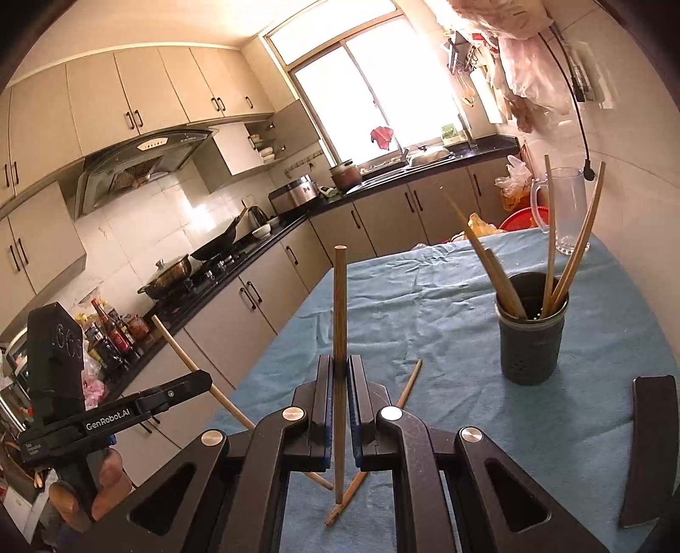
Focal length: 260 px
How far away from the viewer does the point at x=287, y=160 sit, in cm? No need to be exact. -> approx. 210 cm
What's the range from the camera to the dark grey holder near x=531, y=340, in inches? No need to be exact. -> approx. 7 in
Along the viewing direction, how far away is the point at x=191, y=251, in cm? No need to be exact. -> approx. 155 cm
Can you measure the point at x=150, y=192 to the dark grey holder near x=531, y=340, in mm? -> approx. 1901 mm
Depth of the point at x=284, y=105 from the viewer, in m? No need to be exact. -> approx. 1.79 m
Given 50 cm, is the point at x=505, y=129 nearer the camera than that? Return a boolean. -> false
